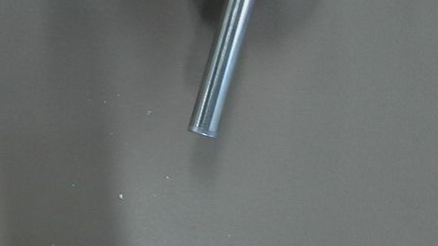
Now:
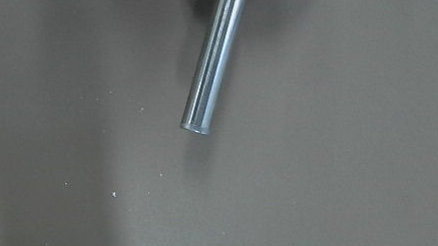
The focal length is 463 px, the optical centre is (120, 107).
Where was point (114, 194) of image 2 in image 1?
[121, 196]
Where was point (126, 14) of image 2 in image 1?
[135, 18]
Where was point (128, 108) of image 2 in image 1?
[136, 111]
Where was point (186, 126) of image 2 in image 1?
[194, 129]
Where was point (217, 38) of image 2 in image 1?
[225, 42]
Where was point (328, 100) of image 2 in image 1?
[334, 104]
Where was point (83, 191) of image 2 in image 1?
[90, 193]
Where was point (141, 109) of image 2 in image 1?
[149, 112]
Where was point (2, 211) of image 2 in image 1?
[9, 212]
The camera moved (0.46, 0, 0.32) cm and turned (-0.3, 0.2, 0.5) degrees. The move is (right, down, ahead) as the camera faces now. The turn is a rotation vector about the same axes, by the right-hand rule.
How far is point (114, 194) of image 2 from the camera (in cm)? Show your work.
Same point in image 1: (121, 196)
Lens distortion: small
Corrected for the turn = (121, 196) rotated by (0.3, -0.2, -0.5) degrees = (120, 193)
Disparity in x = 120 - 114 = 6 px, too small to triangulate
Estimated depth ≈ 34.1 cm
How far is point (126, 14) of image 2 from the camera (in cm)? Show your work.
Same point in image 1: (135, 18)
Lens distortion: small
Corrected for the turn = (135, 18) rotated by (0.3, -0.2, -0.5) degrees = (133, 15)
Disparity in x = 133 - 126 = 7 px, too small to triangulate
Estimated depth ≈ 33.4 cm
